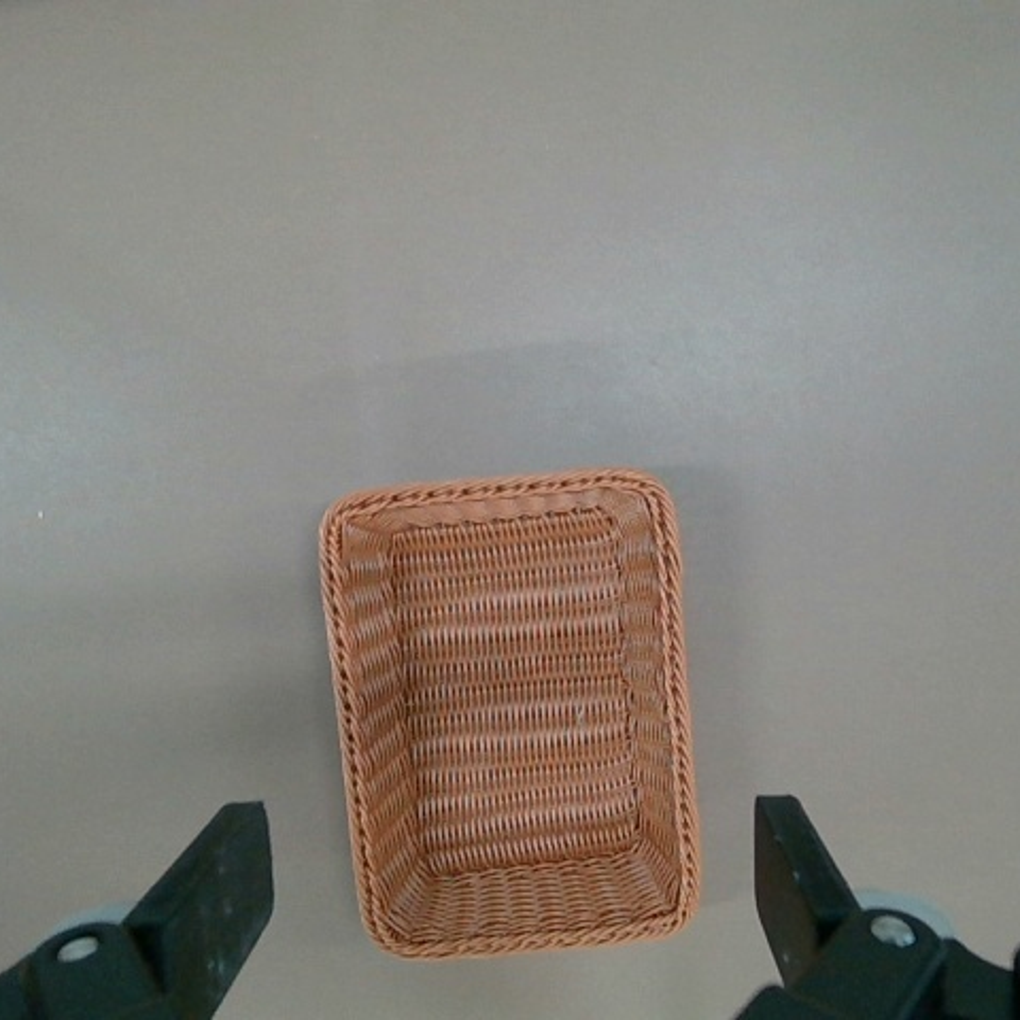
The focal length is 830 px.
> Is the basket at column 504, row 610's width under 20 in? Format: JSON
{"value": true}
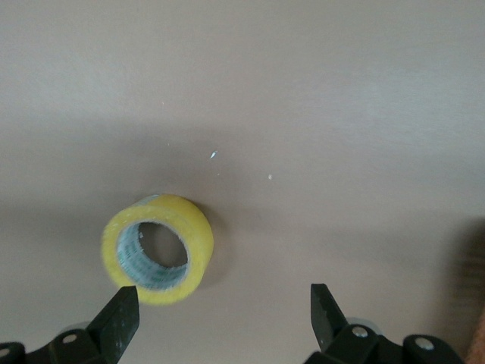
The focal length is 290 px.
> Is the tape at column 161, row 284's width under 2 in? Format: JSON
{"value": false}
